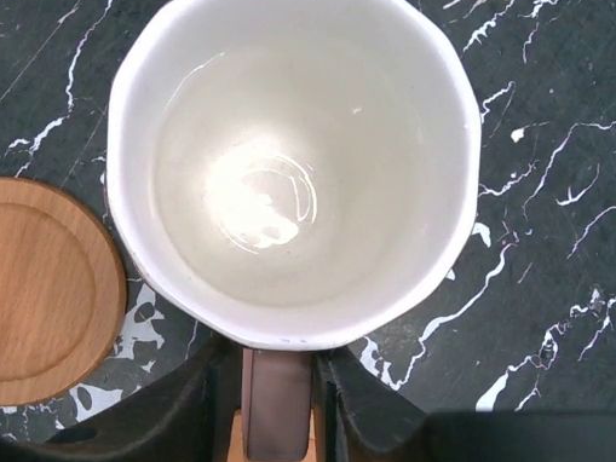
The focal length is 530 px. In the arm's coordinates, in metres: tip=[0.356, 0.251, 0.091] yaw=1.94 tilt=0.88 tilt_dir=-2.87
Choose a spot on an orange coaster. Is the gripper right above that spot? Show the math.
Orange coaster: pixel (4, 281)
Spot straight below the gripper: (271, 339)
Error right in the image ≈ -0.100 m
Error up in the image ≈ 0.017 m
Image right, in the arm's axes = (cos(yaw), sin(yaw)) = (cos(1.94), sin(1.94)) = (-0.361, 0.933)
Image up, in the arm's axes = (-sin(yaw), cos(yaw)) = (-0.933, -0.361)
Move = error right · image right + error up · image up = -0.100 · (-0.361, 0.933) + 0.017 · (-0.933, -0.361) = (0.020, -0.099) m
Goal = tip + move = (0.356, 0.251) + (0.020, -0.099) = (0.376, 0.152) m
Distance to move = √(0.020² + (-0.099)²) = 0.101 m
Lined up (within 0.02 m)? 0.101 ≥ 0.02, so no
